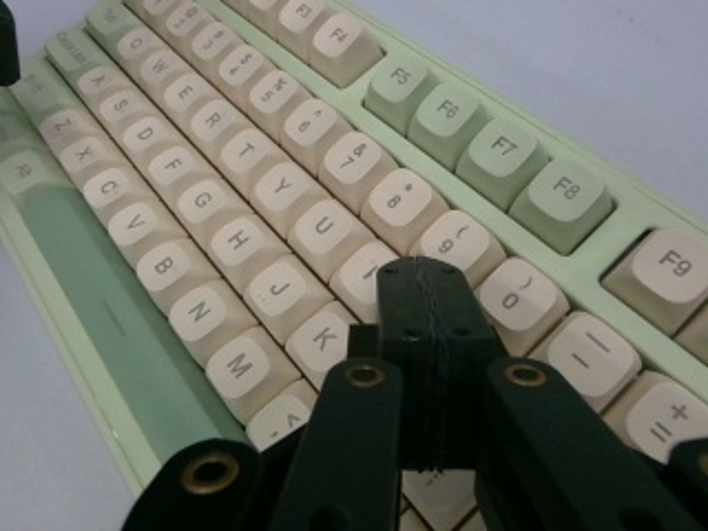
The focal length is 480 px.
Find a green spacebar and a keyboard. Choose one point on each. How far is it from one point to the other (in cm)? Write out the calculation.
Green spacebar: at (180, 412), depth ~ 11.2 cm
Keyboard: at (228, 149), depth ~ 14.4 cm
Offset in the image plane ~ 6.9 cm
Depth offset = 14.4 - 11.2 = 3.2 cm
Distance = sqrt(offset in the image plane**2 + depth offset**2) = sqrt(6.9**2 + 3.2**2) = 7.6 cm
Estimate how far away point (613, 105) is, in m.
0.169
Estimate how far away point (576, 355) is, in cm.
9.8
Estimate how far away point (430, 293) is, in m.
0.083
